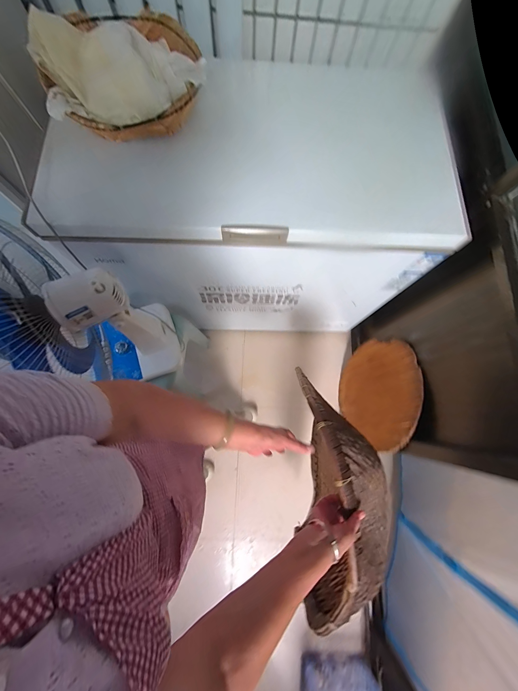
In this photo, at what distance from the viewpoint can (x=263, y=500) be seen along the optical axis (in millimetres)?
1292

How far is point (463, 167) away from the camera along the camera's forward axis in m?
0.808

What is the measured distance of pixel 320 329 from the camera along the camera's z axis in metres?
1.332

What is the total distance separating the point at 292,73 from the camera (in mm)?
858

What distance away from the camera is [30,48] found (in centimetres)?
53.3

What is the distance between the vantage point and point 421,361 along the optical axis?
93.0 centimetres

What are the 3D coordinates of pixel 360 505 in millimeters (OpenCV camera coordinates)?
(211, 331, 538)

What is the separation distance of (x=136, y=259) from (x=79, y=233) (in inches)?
5.61

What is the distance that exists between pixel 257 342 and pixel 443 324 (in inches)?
31.36

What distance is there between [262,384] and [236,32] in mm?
1304

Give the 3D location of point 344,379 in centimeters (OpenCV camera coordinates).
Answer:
(44.2, 17.4, 133.9)

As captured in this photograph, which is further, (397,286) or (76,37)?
(397,286)

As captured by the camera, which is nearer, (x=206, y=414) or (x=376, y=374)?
(x=206, y=414)

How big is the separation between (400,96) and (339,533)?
1.334 meters

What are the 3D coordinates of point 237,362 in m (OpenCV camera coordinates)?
(-0.109, 0.086, 1.330)

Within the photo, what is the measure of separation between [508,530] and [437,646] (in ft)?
2.552

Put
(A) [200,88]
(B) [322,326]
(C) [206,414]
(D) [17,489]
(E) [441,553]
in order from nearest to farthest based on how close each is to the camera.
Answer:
(D) [17,489], (C) [206,414], (A) [200,88], (E) [441,553], (B) [322,326]

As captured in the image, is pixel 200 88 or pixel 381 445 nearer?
pixel 200 88

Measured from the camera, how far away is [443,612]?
1091 millimetres

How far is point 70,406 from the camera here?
249 millimetres

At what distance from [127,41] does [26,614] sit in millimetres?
932

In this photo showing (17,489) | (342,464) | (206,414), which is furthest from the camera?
(342,464)

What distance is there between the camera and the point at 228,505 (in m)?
1.246
